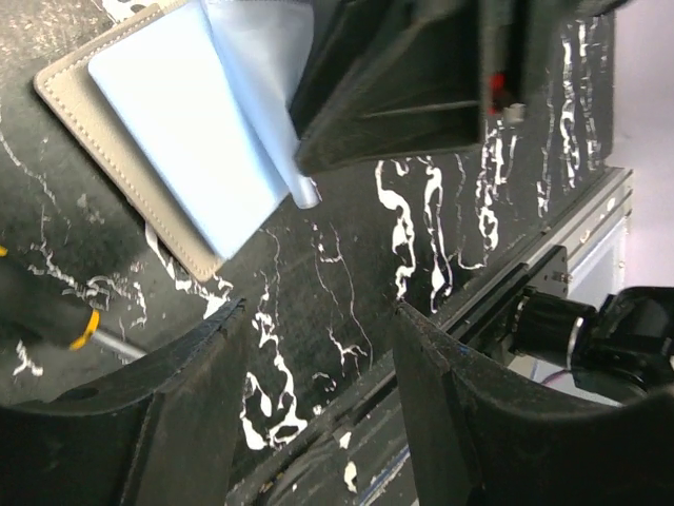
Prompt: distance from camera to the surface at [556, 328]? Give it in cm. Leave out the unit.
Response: 40.2

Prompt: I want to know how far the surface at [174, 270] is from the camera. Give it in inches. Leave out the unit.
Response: 8.3

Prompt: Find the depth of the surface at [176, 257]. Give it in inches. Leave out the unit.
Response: 8.2

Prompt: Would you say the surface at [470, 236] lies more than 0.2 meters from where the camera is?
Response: Yes

